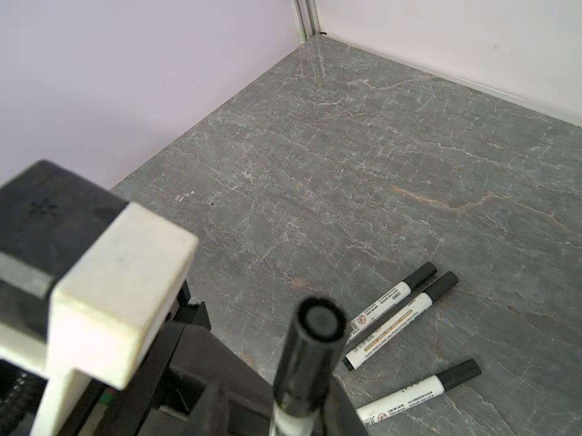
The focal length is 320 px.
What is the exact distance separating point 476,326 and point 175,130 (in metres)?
0.60

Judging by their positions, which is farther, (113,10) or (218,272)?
(113,10)

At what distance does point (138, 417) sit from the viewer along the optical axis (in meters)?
0.11

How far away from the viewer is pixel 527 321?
0.985 feet

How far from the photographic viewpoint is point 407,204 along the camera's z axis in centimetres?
40.0

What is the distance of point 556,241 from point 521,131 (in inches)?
5.82

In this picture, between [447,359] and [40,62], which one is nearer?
[447,359]

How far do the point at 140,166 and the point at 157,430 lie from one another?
23.21 inches

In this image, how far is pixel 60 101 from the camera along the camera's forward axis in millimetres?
511

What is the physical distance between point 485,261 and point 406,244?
0.249 feet

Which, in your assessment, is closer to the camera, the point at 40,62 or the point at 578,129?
the point at 578,129

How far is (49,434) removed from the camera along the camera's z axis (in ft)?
0.33

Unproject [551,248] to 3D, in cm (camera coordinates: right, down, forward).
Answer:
(25.2, 2.8, 32.8)

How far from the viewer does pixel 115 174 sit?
24.60 inches

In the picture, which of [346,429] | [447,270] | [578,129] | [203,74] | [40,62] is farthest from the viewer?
[203,74]

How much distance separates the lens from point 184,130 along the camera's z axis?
66.1cm

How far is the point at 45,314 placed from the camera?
2.60 inches

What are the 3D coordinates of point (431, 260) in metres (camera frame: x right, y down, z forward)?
(0.149, 0.042, 0.353)

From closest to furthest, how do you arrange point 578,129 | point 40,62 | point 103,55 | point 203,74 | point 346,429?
point 346,429 → point 578,129 → point 40,62 → point 103,55 → point 203,74

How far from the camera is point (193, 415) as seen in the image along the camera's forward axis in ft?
0.24

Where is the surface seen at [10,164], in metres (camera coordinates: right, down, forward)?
(-0.479, -0.086, 0.513)

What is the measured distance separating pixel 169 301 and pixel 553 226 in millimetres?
392

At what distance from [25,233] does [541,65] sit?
1.758ft
